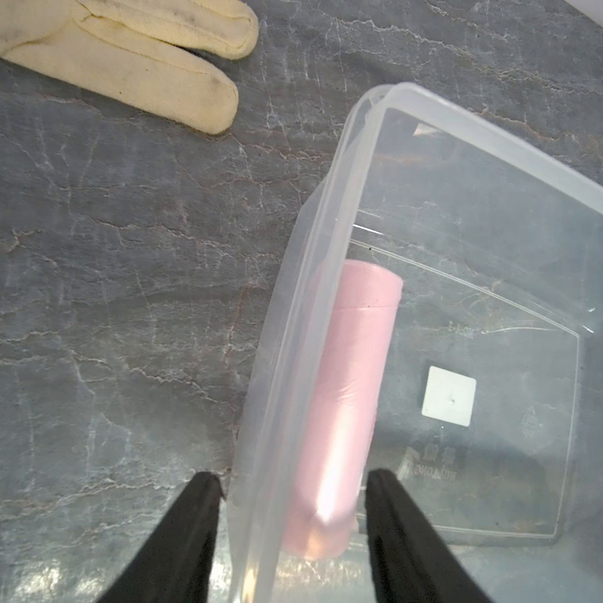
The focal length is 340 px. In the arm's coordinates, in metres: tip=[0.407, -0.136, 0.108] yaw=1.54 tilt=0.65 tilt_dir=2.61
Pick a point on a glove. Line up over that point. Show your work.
Glove: pixel (97, 44)
Spot straight below the gripper: (226, 414)
Error right in the image ≈ -0.067 m
Error up in the image ≈ 0.170 m
Image right, in the arm's axes = (cos(yaw), sin(yaw)) = (cos(1.54), sin(1.54)) = (0.031, 1.000)
Image up, in the arm's axes = (-sin(yaw), cos(yaw)) = (-1.000, 0.031)
Move = error right × image right + error up × image up = -0.067 × (0.031, 1.000) + 0.170 × (-1.000, 0.031) = (-0.172, -0.062) m
New position = tip + move = (0.407, -0.136) + (-0.172, -0.062) = (0.235, -0.198) m
Length of the move = √((-0.172)² + (-0.062)²) = 0.183 m
Lined up before the move (within 0.02 m)? 0.183 ≥ 0.02, so no
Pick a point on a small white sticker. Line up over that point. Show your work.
Small white sticker: pixel (448, 394)
Spot straight below the gripper: (226, 414)
Error right in the image ≈ 0.148 m
Error up in the image ≈ 0.002 m
Image right, in the arm's axes = (cos(yaw), sin(yaw)) = (cos(1.54), sin(1.54)) = (0.031, 1.000)
Image up, in the arm's axes = (-sin(yaw), cos(yaw)) = (-1.000, 0.031)
Move = error right × image right + error up × image up = 0.148 × (0.031, 1.000) + 0.002 × (-1.000, 0.031) = (0.003, 0.148) m
New position = tip + move = (0.407, -0.136) + (0.003, 0.148) = (0.410, 0.012) m
Length of the move = √(0.003² + 0.148²) = 0.148 m
Lined up before the move (within 0.02 m)? 0.148 ≥ 0.02, so no
